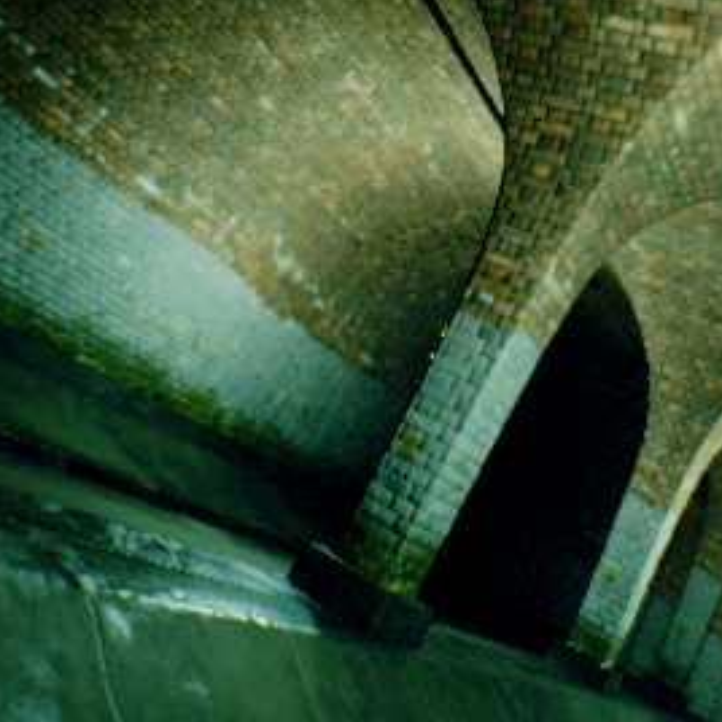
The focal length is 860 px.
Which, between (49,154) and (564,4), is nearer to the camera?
(564,4)

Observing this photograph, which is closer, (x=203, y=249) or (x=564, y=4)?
(x=564, y=4)

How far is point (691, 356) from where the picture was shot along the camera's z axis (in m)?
9.32

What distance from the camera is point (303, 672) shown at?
4.05 m

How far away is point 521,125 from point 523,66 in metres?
0.40

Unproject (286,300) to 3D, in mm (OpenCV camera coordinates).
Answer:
(-916, -878, 11225)

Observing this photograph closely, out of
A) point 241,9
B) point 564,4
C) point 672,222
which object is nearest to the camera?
point 564,4

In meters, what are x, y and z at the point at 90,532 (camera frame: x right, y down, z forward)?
(-1.05, 0.61, 3.81)

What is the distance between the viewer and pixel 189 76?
27.7 feet

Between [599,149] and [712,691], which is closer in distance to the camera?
[599,149]

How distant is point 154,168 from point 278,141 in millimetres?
1454

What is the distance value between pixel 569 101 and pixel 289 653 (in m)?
3.47

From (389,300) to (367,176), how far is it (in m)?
2.60

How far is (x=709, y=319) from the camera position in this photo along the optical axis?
9047 mm

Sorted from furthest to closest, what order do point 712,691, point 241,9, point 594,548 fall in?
point 594,548
point 712,691
point 241,9

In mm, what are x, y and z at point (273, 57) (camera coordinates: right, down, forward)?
(-915, -3160, 8572)

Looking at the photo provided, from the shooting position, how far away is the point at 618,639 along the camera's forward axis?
372 inches

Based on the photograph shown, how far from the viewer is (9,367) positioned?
8365 mm

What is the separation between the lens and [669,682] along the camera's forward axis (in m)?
13.0

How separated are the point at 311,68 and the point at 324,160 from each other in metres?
1.47

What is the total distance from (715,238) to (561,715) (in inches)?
176

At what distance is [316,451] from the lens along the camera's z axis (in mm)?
13022

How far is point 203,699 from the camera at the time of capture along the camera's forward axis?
131 inches
